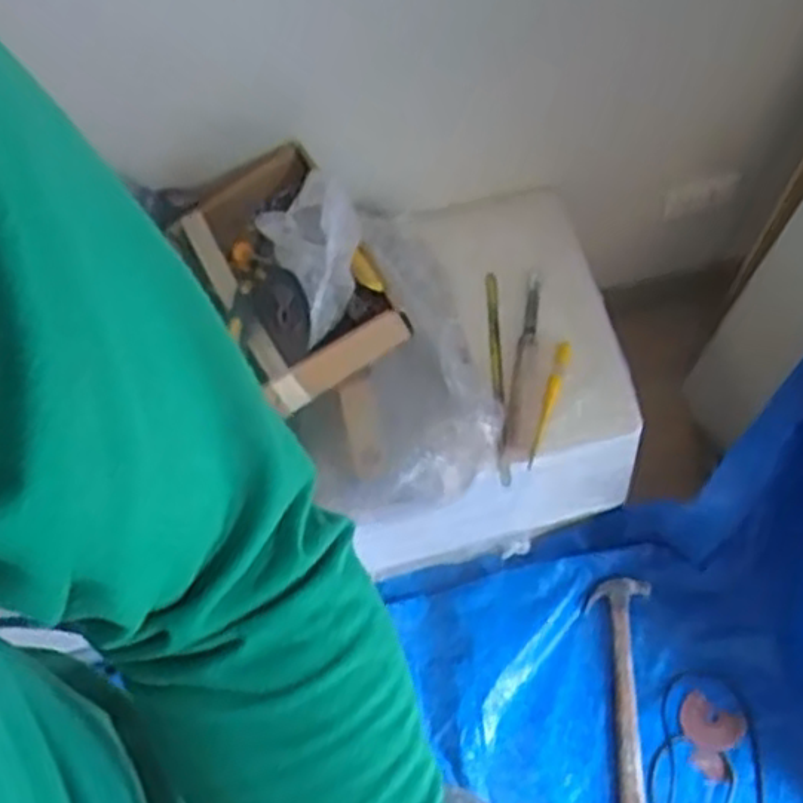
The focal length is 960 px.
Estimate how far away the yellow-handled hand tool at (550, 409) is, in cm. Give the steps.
Opposite edges: (567, 341), (531, 466)
Physical size parallel to the image plane ≈ 16.1 cm
Size in pixels = sqrt((567 - 531)^2 + (466 - 341)^2) = 130 px
Depth = focal length * physical size / size in pixels = 960 * 16.1 / 130 = 118.9 cm
